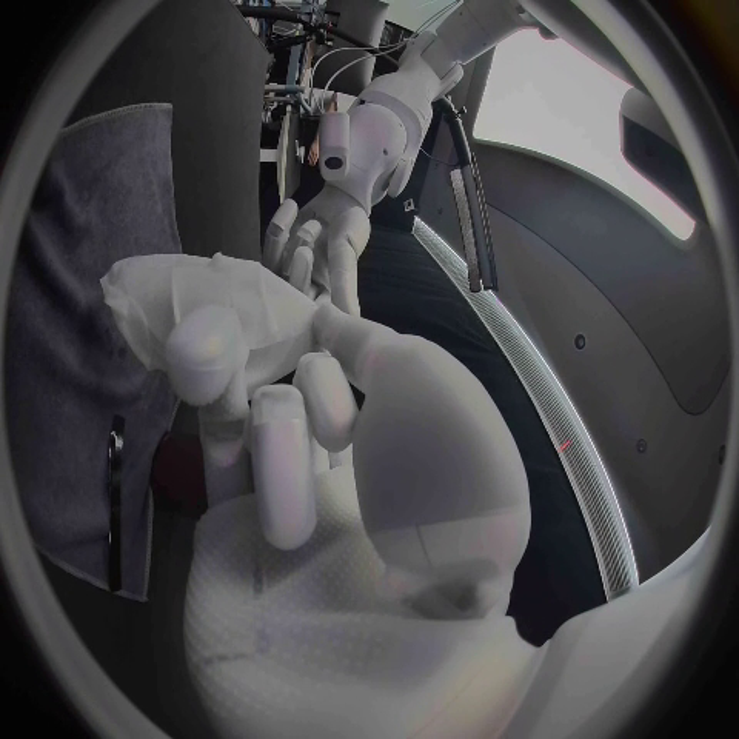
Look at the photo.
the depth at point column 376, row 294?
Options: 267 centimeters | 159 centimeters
159 centimeters

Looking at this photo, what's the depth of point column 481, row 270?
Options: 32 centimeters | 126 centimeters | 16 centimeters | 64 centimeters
64 centimeters

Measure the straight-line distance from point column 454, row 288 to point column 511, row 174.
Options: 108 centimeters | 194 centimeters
108 centimeters

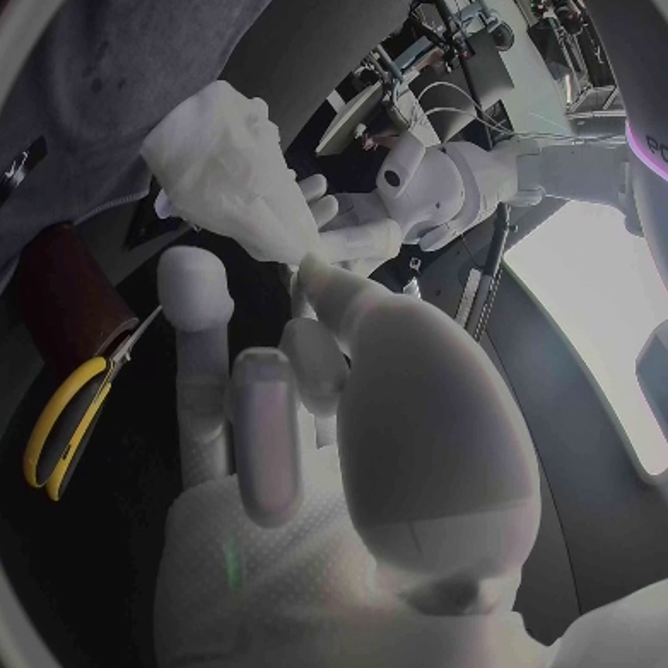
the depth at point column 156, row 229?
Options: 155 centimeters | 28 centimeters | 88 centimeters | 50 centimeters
28 centimeters

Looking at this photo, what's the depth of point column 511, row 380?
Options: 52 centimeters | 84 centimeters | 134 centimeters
134 centimeters

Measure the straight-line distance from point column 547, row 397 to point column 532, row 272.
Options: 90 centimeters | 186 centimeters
90 centimeters

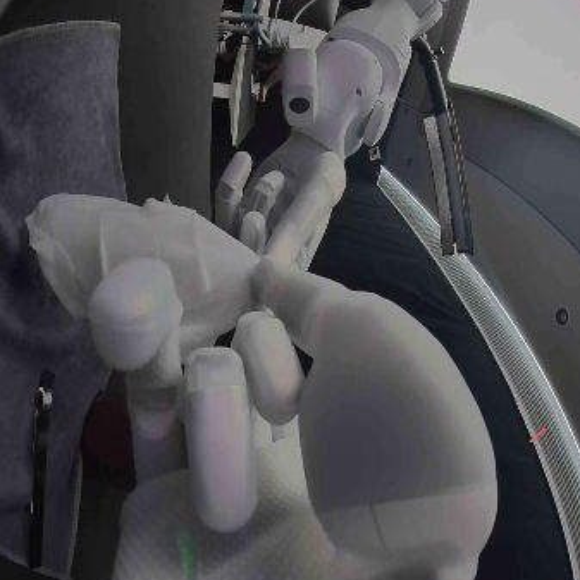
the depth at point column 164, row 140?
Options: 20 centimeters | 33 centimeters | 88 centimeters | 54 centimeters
33 centimeters

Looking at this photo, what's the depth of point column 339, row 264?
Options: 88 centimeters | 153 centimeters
153 centimeters

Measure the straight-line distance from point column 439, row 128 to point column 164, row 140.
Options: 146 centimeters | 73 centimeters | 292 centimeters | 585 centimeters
73 centimeters

